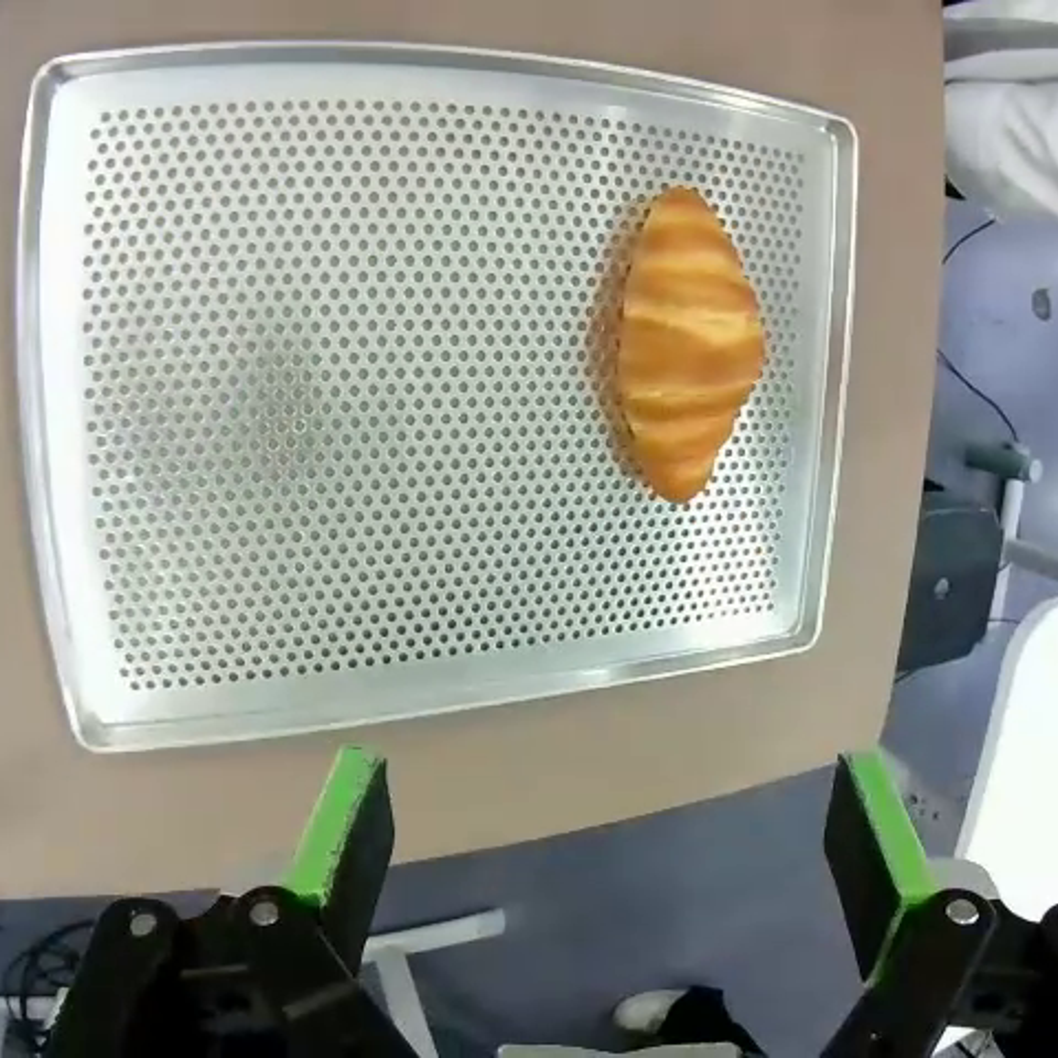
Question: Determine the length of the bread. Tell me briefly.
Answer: Estimated 141 millimeters.

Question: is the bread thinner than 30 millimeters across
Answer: No.

